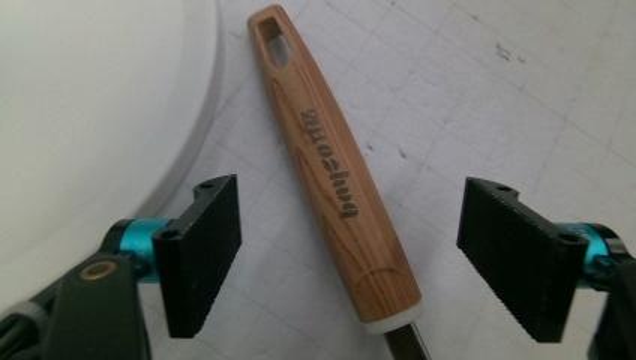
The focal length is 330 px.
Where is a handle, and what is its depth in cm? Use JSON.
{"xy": [323, 158], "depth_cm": 10.7}
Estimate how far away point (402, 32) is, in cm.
14.5
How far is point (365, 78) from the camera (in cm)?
13.7
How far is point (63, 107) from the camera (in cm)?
10.7
